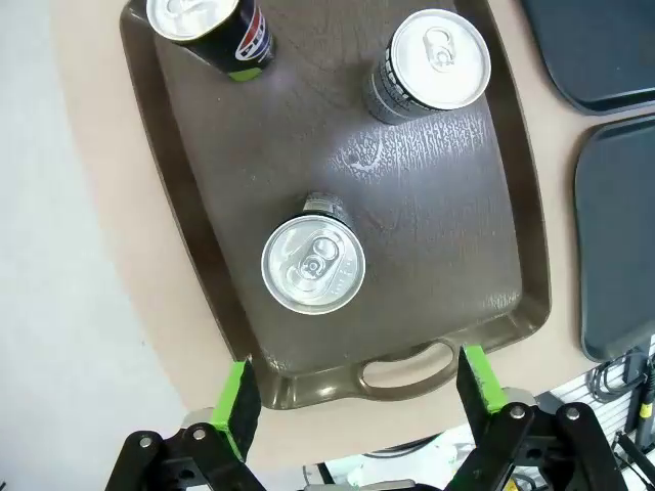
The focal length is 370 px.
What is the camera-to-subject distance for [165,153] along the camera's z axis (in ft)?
0.853

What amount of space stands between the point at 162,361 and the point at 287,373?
0.128m

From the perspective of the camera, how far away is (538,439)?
0.271 ft

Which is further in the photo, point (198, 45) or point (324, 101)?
point (324, 101)

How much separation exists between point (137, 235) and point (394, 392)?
0.269 metres

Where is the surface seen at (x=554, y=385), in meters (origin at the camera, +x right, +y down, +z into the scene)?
(0.259, 0.143, 0.367)

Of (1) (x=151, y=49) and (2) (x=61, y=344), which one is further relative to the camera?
(2) (x=61, y=344)

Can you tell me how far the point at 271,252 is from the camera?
17.9 centimetres

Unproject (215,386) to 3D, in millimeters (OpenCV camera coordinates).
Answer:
(-120, 123, 346)

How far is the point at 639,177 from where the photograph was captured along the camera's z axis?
292 mm

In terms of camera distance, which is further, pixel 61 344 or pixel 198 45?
pixel 61 344

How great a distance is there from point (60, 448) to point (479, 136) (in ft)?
2.133

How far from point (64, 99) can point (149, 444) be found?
0.327 metres

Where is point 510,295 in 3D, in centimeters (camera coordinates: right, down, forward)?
(16.7, 3.0, 32.4)

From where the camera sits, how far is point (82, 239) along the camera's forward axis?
29.4cm

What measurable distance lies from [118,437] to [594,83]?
659 mm

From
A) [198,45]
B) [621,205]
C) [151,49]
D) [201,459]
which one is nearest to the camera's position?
[201,459]

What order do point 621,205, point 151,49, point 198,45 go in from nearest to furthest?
point 198,45, point 151,49, point 621,205

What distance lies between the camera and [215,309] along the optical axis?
29.2cm

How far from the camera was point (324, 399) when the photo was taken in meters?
0.325

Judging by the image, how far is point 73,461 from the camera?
0.394 m

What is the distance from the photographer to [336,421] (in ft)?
1.200

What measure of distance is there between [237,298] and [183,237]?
74mm
